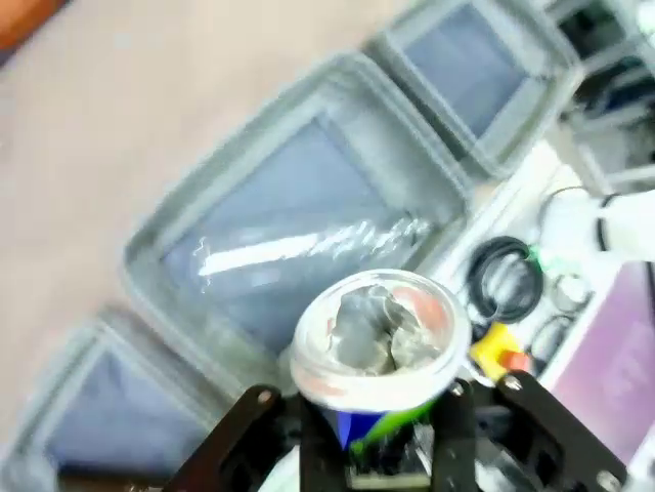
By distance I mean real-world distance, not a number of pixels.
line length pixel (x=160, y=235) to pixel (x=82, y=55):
26.3 centimeters
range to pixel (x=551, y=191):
65.0 centimeters
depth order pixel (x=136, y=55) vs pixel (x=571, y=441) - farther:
pixel (x=136, y=55)
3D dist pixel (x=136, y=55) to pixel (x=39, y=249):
25.2 centimeters
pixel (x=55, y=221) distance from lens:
33.9 centimeters
